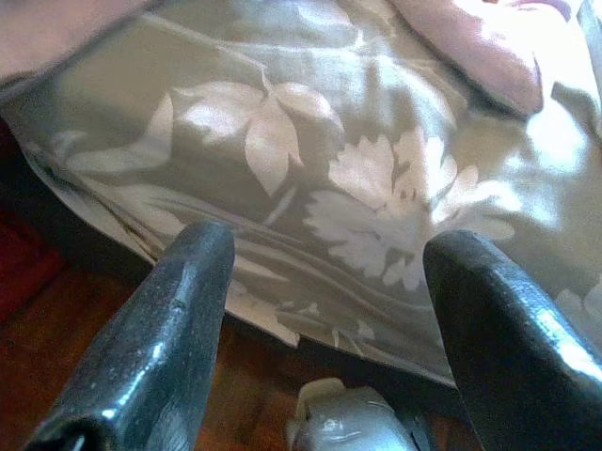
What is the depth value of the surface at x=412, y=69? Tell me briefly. It's roughly 18.1 centimeters from the lens.
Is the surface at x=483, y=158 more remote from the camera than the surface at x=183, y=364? Yes.
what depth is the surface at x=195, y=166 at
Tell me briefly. I'd estimate 20.6 centimeters.
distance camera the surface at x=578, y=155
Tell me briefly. Roughly 17.9 centimeters.
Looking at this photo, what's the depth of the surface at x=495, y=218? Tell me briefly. I'd estimate 18.0 centimeters.
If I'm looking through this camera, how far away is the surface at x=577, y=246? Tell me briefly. About 18.1 centimeters from the camera.
